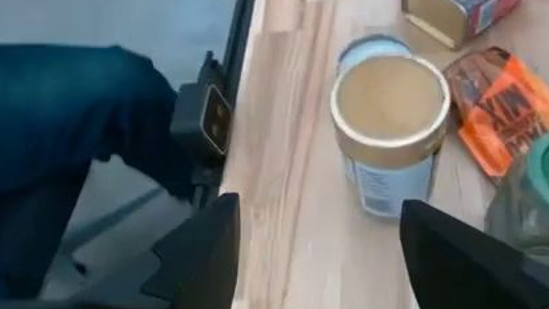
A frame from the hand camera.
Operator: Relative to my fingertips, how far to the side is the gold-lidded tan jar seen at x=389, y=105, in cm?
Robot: I'd say 4.2 centimetres to the right.
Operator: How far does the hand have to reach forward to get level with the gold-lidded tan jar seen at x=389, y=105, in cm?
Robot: 11.1 centimetres or so.
